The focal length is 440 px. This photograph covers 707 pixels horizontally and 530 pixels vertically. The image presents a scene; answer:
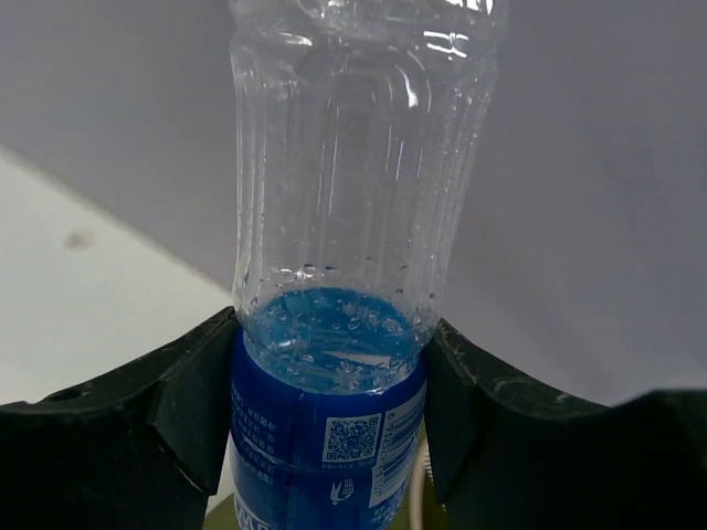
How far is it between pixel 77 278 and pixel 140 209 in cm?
10.8

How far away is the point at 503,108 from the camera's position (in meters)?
0.426

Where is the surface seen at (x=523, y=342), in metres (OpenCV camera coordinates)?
(0.310, 0.128, 0.752)

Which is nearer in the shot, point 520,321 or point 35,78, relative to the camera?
point 35,78

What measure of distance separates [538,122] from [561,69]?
2.13 inches

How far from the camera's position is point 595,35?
0.373 m

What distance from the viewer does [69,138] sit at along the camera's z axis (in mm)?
459

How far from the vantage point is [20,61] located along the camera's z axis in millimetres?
400

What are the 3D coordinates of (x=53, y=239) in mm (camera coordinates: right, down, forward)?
(-337, -35, 497)

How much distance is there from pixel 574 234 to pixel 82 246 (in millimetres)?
614

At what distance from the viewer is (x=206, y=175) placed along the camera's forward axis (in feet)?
1.624

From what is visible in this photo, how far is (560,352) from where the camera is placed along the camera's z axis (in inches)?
30.62

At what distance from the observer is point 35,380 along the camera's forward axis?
16.70 inches

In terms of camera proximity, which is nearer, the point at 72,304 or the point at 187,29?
the point at 187,29

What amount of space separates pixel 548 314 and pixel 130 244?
630 mm

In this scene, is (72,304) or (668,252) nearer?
(72,304)

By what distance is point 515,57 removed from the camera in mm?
389

